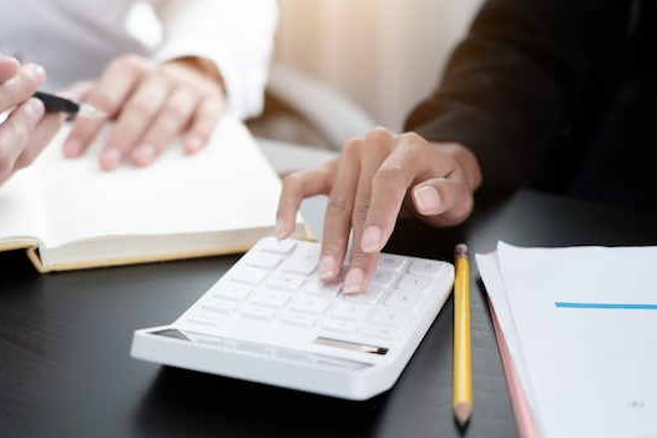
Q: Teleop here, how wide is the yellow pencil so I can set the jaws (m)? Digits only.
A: 0.008
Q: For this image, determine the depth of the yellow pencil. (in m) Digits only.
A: 0.687
